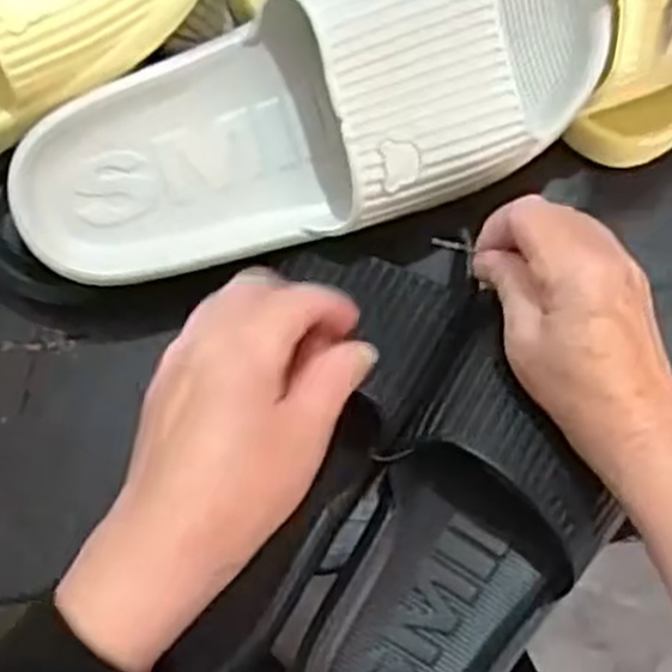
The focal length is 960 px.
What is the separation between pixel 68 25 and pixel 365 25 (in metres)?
0.13

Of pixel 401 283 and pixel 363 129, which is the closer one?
pixel 363 129

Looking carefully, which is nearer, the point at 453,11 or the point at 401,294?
the point at 453,11

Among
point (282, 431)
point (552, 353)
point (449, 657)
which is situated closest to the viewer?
point (282, 431)

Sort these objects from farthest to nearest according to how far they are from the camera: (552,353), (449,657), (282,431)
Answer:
(449,657) > (552,353) > (282,431)

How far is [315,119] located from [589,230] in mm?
139

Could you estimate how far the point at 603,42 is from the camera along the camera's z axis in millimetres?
443

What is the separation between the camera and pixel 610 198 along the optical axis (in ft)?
1.72

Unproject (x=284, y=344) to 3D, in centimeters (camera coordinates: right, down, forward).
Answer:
(-1.8, 0.3, 34.2)

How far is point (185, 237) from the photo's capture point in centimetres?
45.9

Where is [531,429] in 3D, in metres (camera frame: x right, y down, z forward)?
(0.088, 0.042, 0.432)

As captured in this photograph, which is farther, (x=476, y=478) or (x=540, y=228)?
(x=476, y=478)

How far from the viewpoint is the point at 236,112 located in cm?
45.1

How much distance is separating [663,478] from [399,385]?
11.9cm

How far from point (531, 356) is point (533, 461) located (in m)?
0.05

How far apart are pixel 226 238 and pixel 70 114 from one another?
0.09m

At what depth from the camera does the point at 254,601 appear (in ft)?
1.46

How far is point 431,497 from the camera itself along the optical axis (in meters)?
0.47

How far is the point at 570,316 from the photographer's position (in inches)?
15.68

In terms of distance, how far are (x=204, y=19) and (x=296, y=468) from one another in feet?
0.82

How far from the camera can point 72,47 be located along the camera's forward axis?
425mm

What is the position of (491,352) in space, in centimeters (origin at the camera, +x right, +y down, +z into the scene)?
(7.2, 0.8, 44.6)

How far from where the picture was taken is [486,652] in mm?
454
